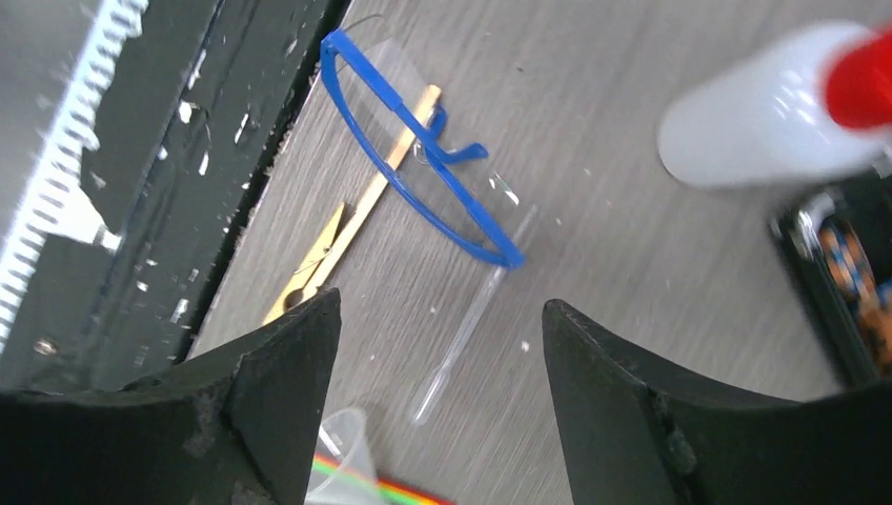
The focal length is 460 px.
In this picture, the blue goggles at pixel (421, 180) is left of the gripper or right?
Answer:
left
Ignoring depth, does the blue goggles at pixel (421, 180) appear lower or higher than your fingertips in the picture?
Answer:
Higher.
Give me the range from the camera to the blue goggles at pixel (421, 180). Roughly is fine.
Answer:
Roughly 11 in.
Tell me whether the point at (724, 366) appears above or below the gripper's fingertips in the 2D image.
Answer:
Below.
